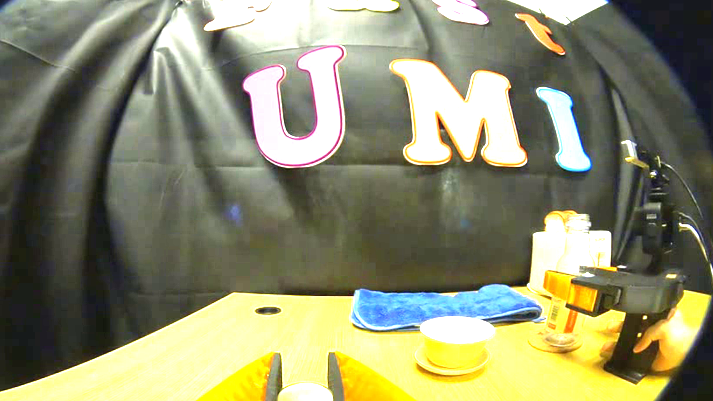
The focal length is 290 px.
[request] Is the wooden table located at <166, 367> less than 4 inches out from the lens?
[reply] no
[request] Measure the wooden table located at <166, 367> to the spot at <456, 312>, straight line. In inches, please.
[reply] about 15.8 inches
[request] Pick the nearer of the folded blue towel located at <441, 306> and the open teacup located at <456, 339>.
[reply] the open teacup
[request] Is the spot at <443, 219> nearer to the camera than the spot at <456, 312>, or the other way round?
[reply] the spot at <456, 312>
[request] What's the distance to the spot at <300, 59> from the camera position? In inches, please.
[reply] about 21.9 inches
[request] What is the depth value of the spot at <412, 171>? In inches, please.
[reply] about 24.8 inches
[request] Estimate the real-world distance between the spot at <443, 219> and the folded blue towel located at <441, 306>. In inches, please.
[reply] about 10.5 inches
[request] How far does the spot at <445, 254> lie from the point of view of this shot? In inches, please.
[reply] about 24.4 inches
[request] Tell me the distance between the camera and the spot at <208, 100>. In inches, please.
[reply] about 25.2 inches
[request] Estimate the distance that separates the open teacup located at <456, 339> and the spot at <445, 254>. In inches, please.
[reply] about 15.2 inches
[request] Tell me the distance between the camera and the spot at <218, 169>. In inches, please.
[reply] about 24.8 inches
